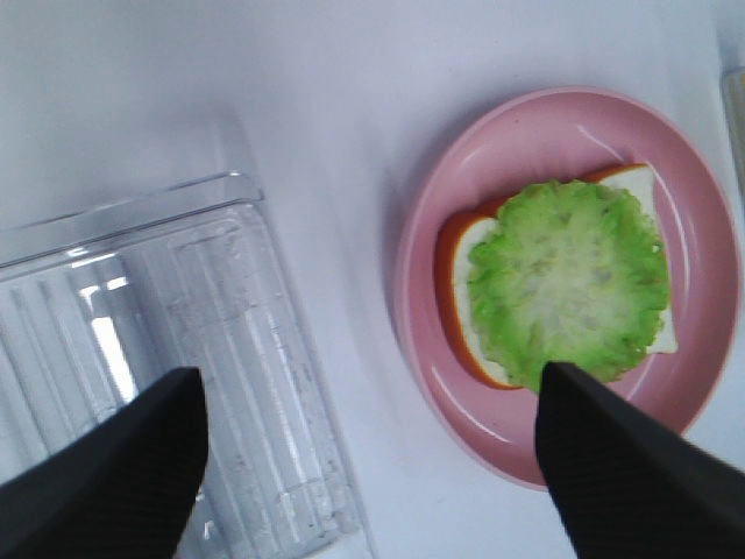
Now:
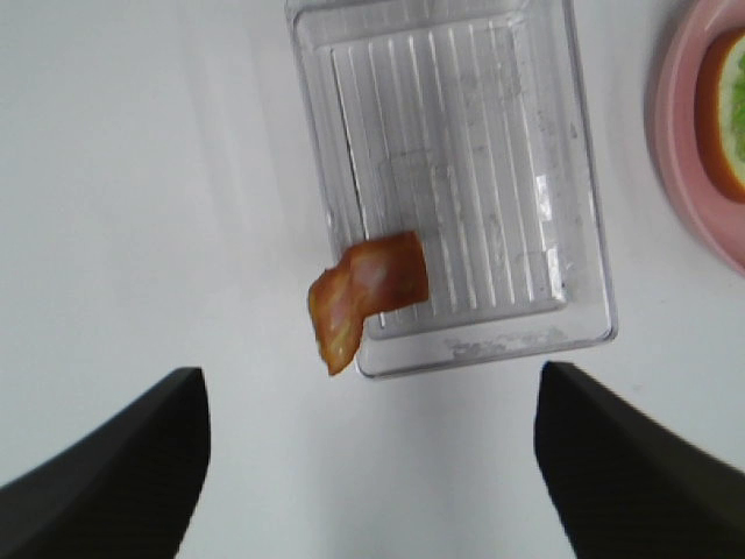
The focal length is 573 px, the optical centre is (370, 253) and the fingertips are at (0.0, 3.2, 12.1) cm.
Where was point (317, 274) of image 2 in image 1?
out of view
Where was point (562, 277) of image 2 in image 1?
[332, 506]
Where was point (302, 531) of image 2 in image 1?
out of view
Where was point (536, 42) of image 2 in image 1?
[255, 249]
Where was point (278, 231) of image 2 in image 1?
out of view
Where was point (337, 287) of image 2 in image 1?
out of view
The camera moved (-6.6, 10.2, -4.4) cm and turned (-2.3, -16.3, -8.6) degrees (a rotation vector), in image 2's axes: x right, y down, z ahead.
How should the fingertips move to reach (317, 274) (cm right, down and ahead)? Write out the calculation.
Match in image 1: out of view, so can't triangulate
Depth by eye ≈ 33.0 cm
Right of the camera = (x - centre x) · depth / focal length = (317 - 370) · 33.0 / 573 = -3.1 cm
Down from the camera = (y - centre y) · depth / focal length = (274 - 253) · 33.0 / 573 = 1.2 cm
From the fingertips = (right, down, depth) - fingertips = (-3.1, 1.2, 33.0) - (0.0, 3.2, 12.1) = (-3.1, -2.0, 20.9) cm
Would closing now pinch that exact spot? no
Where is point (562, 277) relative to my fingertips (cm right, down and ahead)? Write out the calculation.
Match in image 1: (332, 506)
Lens distortion: small
Without the rotation = (332, 506) rotated by (2.3, 16.3, 8.6) degrees = (460, 486)
Shift in y = 486 - 277 = 209 px
Pixels from centre = 486 - 253 = 233 px
Depth = (focal length · move down - pixels from centre · move ahead) / shift = (573 · 10.2 - 233 · (-4.4)) / 209 = (5844.6 - (-1025.2)) / 209 = 6869.8 / 209 = 32.9 cm
Right of the camera = (x - centre x) · depth / focal length = (562 - 370) · 32.9 / 573 = 11.0 cm
Down from the camera = (y - centre y) · depth / focal length = (277 - 253) · 32.9 / 573 = 1.4 cm
From the fingertips = (right, down, depth) - fingertips = (11.0, 1.4, 32.9) - (0.0, 3.2, 12.1) = (11.0, -1.8, 20.8) cm
Would closing now pinch that exact spot? no
